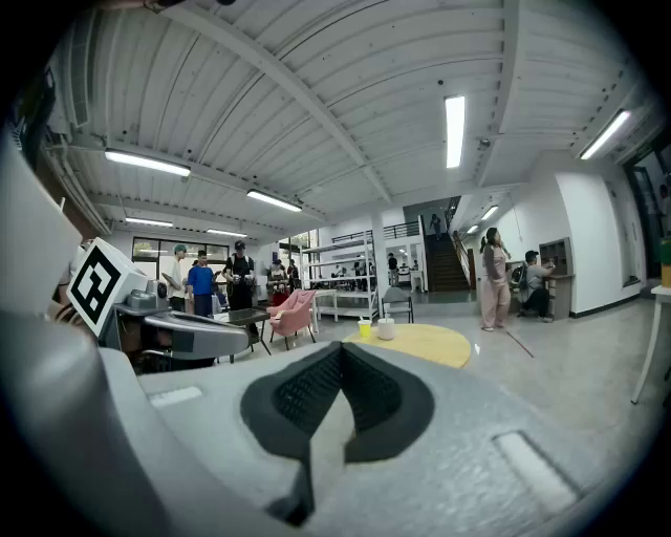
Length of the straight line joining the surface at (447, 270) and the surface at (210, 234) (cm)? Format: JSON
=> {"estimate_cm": 880}
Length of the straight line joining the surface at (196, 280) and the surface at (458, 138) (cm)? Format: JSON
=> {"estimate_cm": 475}
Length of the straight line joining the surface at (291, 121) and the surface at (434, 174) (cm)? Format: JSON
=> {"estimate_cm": 284}
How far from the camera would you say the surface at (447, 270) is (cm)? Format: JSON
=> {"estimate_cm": 478}
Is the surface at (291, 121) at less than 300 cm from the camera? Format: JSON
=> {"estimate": true}
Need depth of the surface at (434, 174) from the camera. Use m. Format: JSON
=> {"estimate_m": 2.75}
